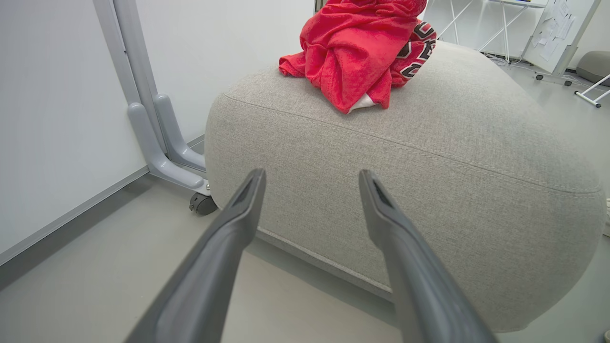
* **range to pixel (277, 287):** 44 centimeters
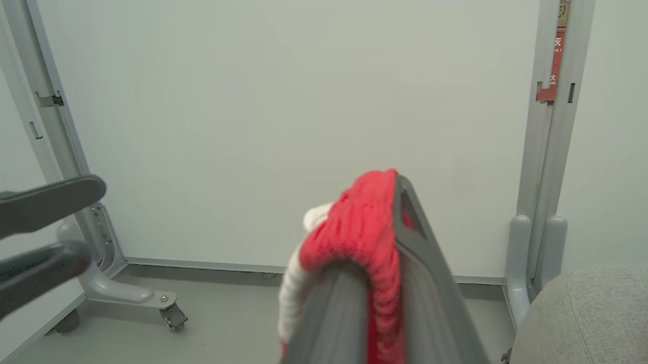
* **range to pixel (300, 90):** 67 centimeters
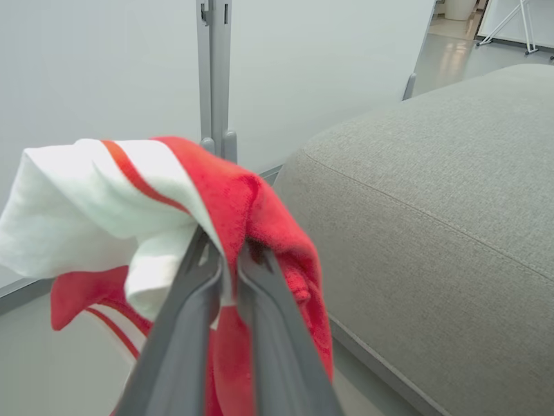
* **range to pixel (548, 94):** 72 centimeters
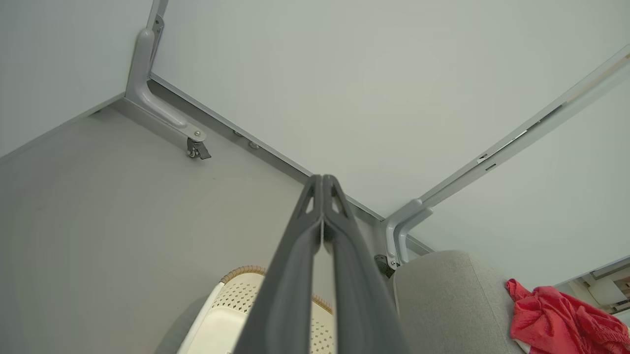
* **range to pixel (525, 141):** 71 centimeters
